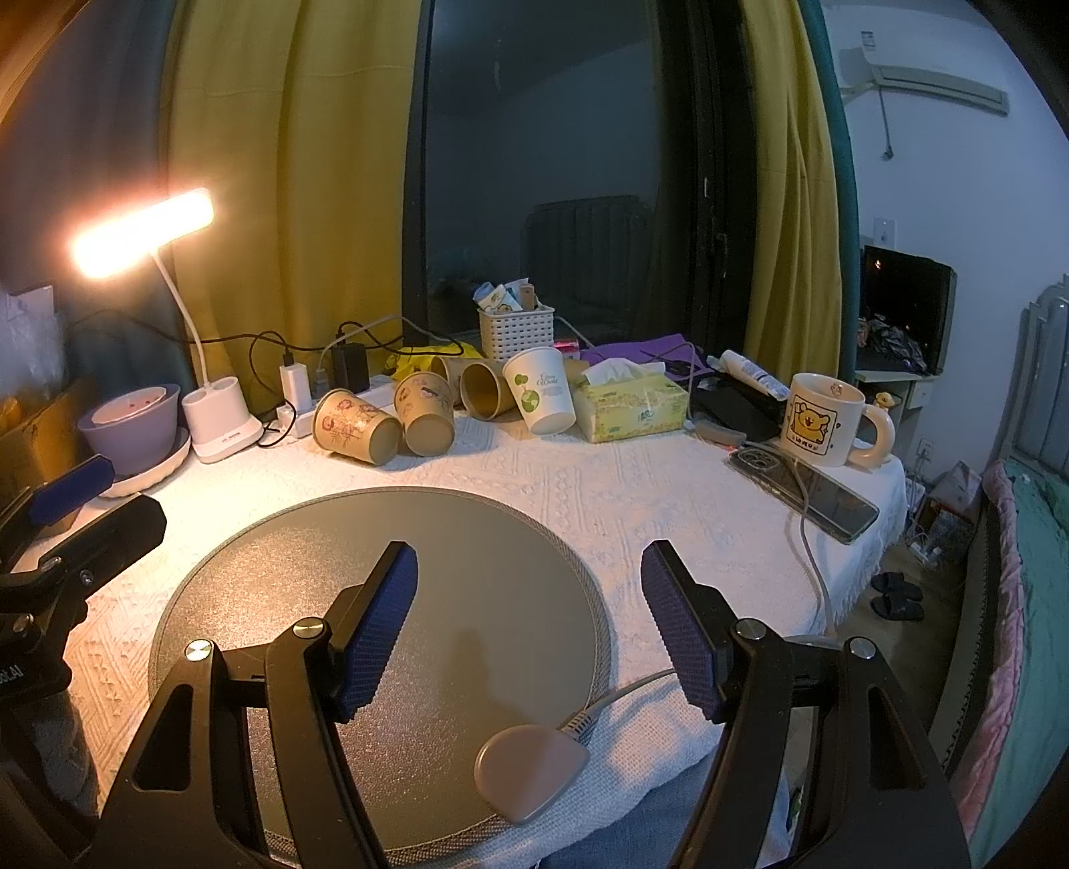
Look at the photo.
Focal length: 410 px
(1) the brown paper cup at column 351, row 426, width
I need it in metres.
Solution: 0.058
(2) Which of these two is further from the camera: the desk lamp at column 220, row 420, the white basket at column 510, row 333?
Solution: white basket
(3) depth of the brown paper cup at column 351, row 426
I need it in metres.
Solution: 0.391
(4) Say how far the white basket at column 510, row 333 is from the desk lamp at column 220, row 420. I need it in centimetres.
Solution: 42.8
